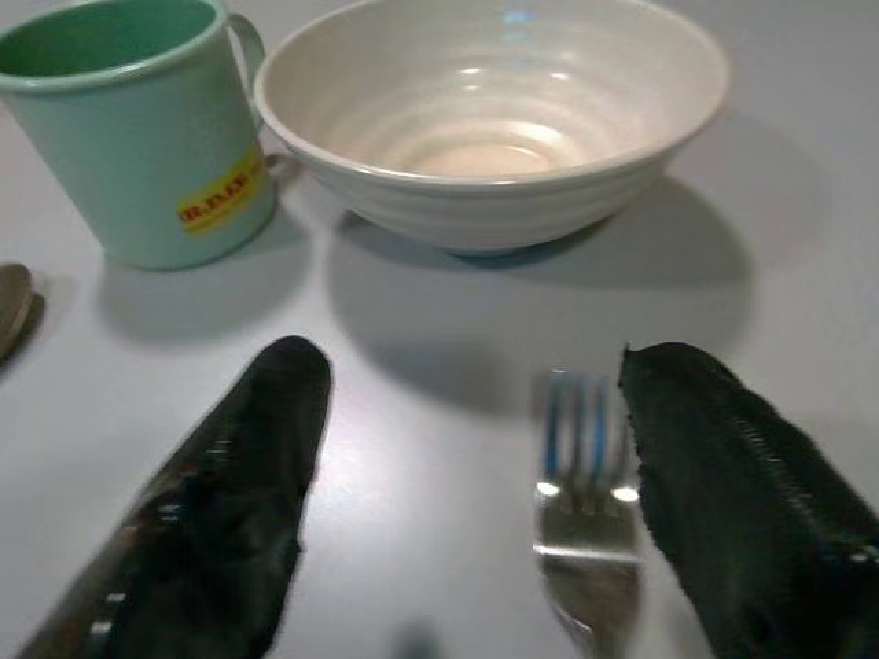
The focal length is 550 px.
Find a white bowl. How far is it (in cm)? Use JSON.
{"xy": [492, 118], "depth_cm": 24.7}
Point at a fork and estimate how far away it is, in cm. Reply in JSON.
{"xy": [587, 529], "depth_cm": 14.5}
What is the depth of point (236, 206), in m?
0.222
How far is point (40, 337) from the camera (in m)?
0.200
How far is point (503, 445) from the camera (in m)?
0.164
